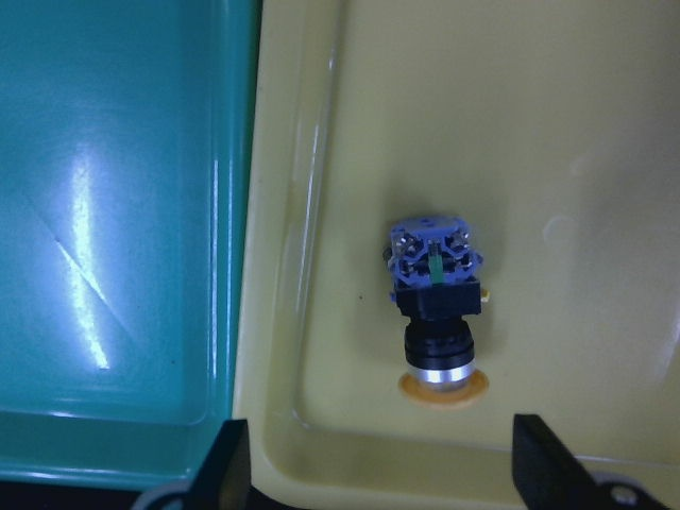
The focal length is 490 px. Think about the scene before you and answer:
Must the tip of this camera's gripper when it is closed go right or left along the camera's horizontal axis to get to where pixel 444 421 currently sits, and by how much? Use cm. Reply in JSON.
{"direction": "right", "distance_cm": 3.9}

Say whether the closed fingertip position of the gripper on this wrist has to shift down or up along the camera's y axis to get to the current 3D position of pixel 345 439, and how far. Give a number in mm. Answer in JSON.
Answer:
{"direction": "down", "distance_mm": 33}

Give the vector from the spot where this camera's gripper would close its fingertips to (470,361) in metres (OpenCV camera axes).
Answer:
(0.040, -0.014, 0.041)

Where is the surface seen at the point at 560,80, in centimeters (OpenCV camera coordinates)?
(8.8, -7.1, 19.9)

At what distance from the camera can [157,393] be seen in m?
0.241

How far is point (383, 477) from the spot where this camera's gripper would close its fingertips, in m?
0.083

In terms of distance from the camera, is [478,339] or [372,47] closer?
[372,47]

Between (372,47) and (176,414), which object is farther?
(176,414)

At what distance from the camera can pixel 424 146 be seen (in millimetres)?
206

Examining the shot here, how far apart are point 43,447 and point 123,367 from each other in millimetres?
51

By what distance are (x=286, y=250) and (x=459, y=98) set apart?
9.3 cm

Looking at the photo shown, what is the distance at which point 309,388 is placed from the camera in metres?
0.239

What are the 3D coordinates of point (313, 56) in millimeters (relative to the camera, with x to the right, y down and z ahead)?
(-11, -74, 184)

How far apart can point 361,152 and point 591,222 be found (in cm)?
10.6

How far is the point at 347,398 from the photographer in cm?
24.1

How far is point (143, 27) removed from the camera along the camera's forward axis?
194mm

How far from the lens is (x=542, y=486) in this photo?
0.125 m

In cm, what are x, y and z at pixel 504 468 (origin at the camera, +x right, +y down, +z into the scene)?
(7.9, 10.4, 24.1)

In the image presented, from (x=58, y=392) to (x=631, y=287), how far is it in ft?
0.905

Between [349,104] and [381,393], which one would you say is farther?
[381,393]

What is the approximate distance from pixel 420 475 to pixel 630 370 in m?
0.113

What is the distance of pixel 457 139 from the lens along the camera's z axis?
0.675 ft

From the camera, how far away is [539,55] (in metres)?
0.197

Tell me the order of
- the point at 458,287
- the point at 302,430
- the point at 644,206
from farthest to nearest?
the point at 302,430 > the point at 644,206 > the point at 458,287

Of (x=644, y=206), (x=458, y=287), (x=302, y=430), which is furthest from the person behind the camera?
(x=302, y=430)

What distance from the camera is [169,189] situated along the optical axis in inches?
8.34

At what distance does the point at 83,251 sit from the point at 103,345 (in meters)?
0.047
